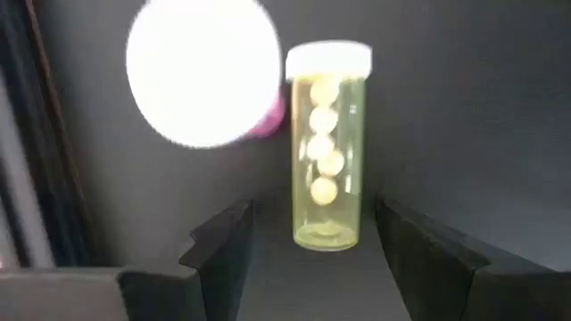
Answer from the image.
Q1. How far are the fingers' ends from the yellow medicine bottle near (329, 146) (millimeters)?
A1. Around 30 mm, I'd say.

